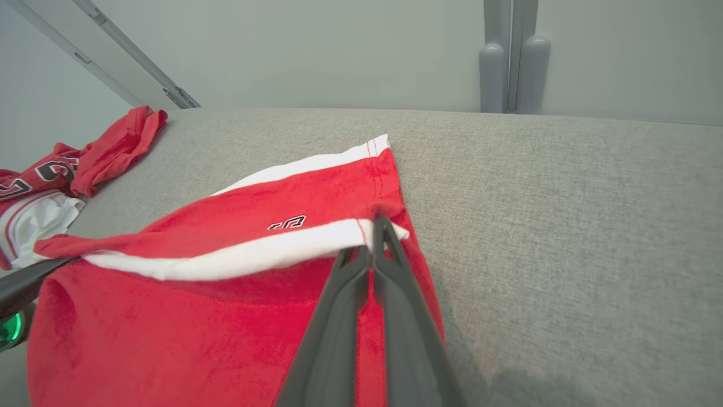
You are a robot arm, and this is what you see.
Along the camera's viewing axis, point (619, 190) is 5 inches out.
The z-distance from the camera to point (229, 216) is 8 inches.
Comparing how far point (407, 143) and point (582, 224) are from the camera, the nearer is point (582, 224).
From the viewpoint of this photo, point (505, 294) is 5 inches away.
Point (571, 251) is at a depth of 5 inches.
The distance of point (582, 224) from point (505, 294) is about 2 inches.
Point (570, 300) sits 5 inches from the camera.
